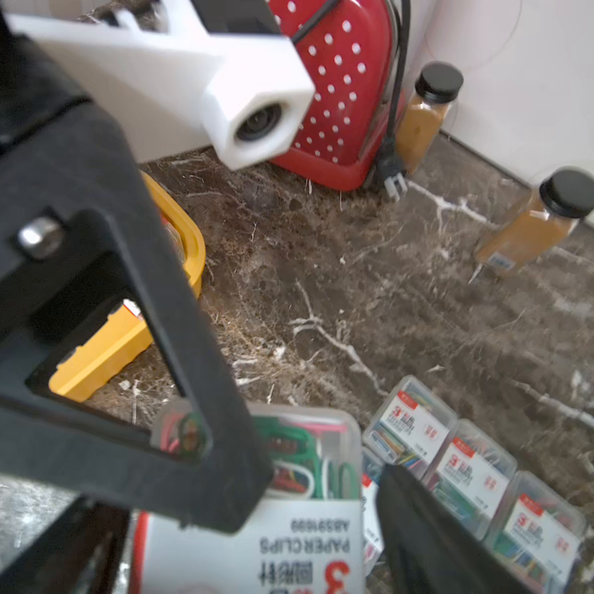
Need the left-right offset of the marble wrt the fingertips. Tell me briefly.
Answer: Measured left/right from the fingertips, the marble sits 0.324m right.
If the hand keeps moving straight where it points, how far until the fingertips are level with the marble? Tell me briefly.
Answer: Along the gripper's pointing direction, the marble lies ahead of the fingertips by 0.213m.
